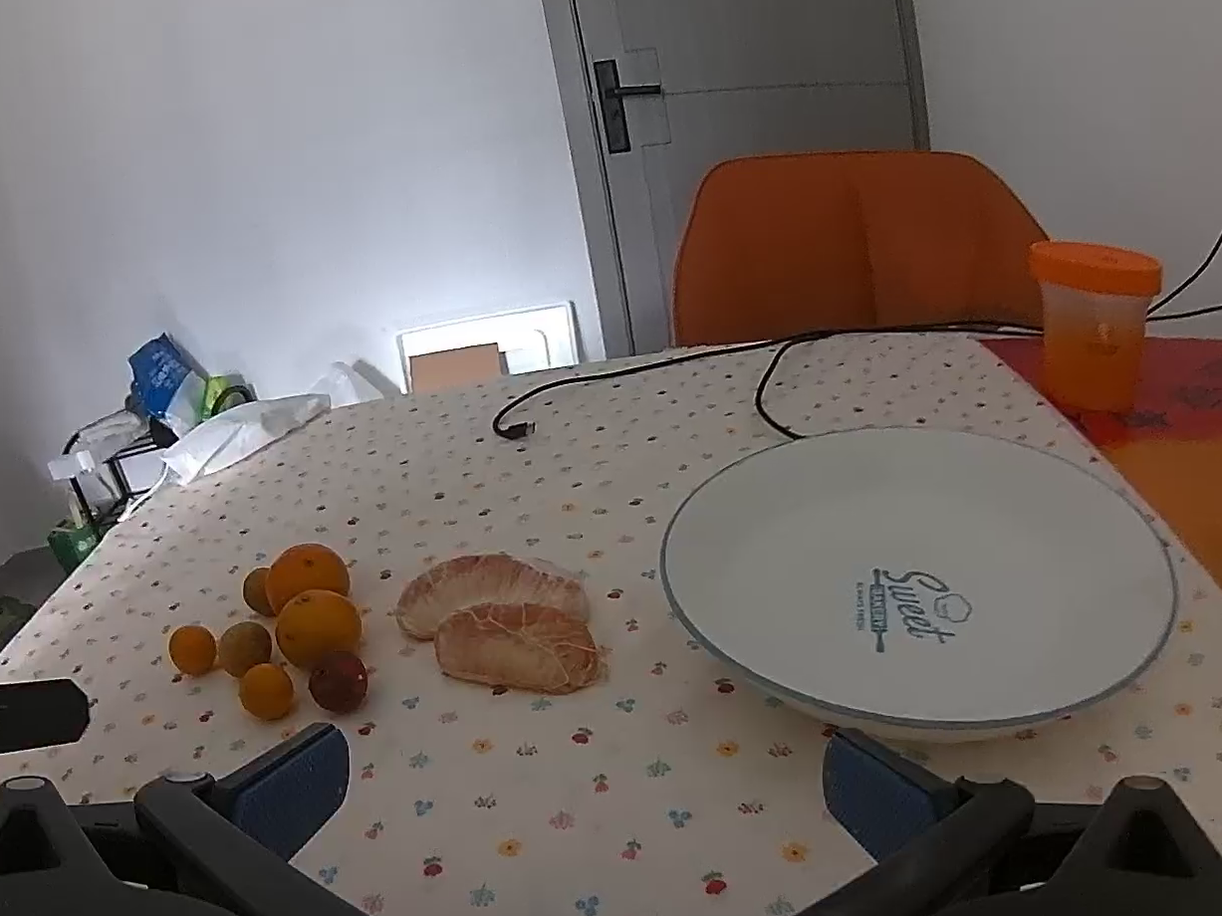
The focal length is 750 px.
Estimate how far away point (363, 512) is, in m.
0.468
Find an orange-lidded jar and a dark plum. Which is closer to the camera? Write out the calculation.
Orange-lidded jar: at (1095, 323), depth ≈ 39.6 cm
Dark plum: at (337, 681), depth ≈ 29.2 cm
Depths: 29.2 < 39.6
Closer to the camera: dark plum
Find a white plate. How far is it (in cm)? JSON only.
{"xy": [779, 533], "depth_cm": 32.9}
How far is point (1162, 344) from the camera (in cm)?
52.0
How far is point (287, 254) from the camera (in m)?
1.764
